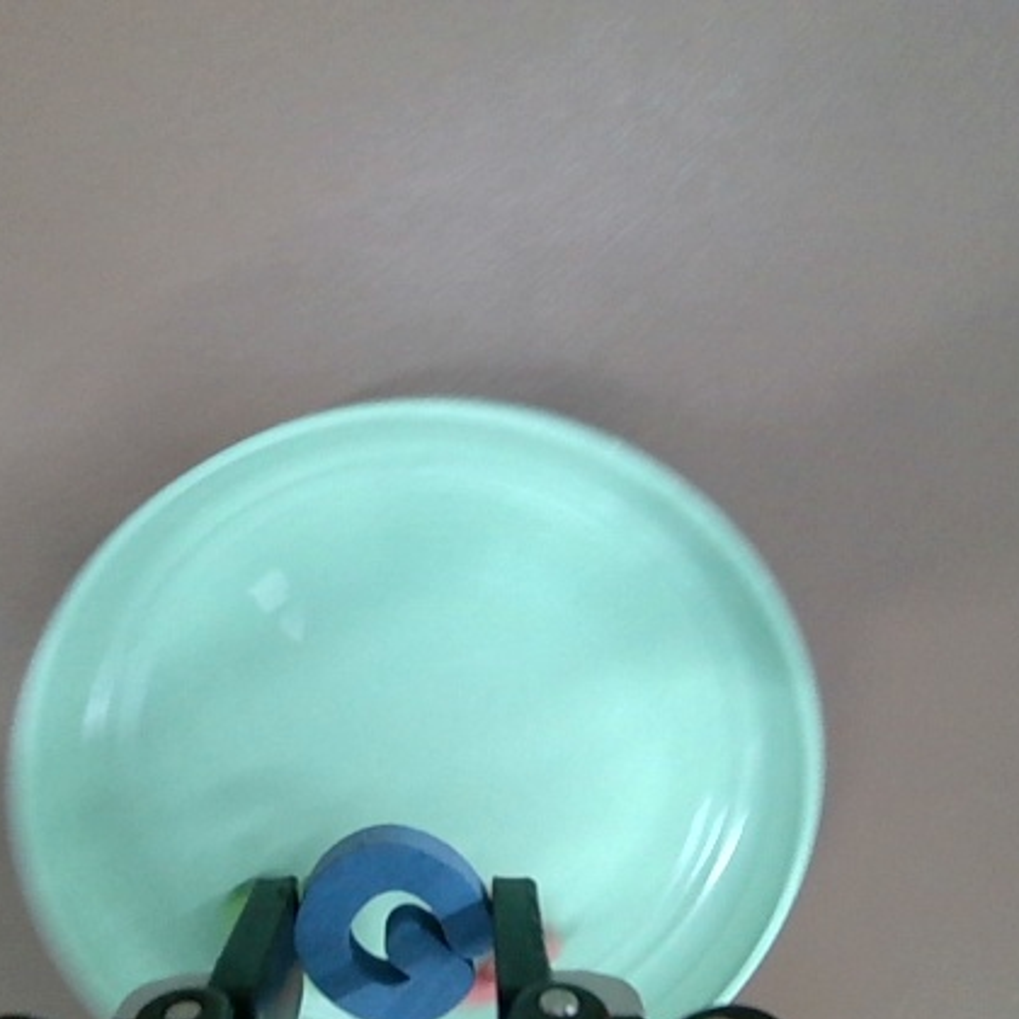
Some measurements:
Measured across, the round blue letter comes to 1 in.
Measured point to point, the pale green plate located at (401, 632) and the round blue letter located at (391, 923) are 4 in apart.
